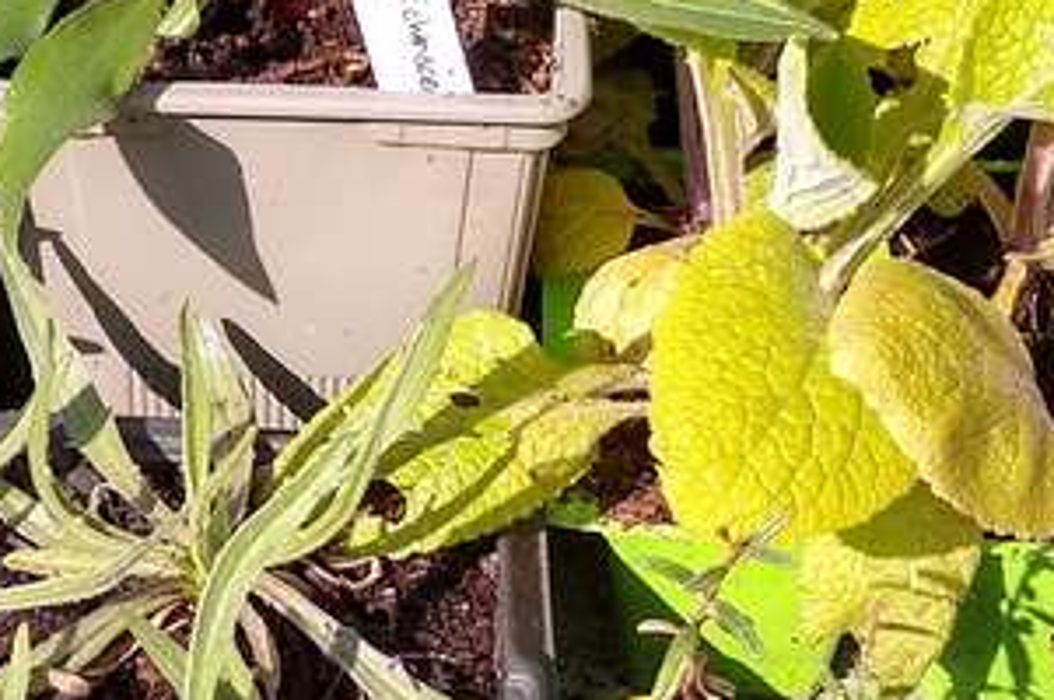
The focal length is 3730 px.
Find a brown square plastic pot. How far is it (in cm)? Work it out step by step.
Pixel: (285, 218)
Endpoints: (33, 260), (544, 169)
Apparent size = sqrt((544 - 33)^2 + (260 - 169)^2) = 519 px
Actual size: about 10.4 cm
Distance from the camera = focal length * actual size / apparent size = 3730 * 10.4 / 519 = 74.7 cm
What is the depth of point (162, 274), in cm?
76.7
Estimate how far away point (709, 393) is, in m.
0.657
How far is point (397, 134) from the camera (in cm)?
71.8
